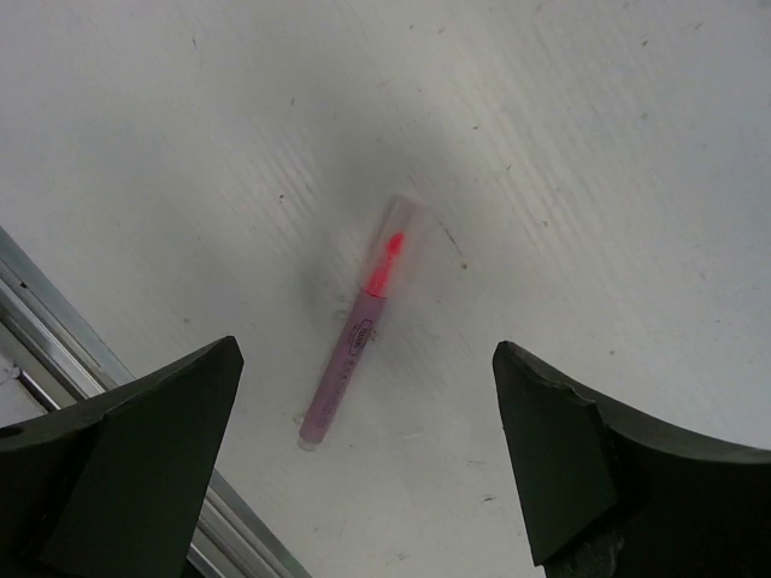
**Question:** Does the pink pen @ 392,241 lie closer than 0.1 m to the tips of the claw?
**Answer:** Yes

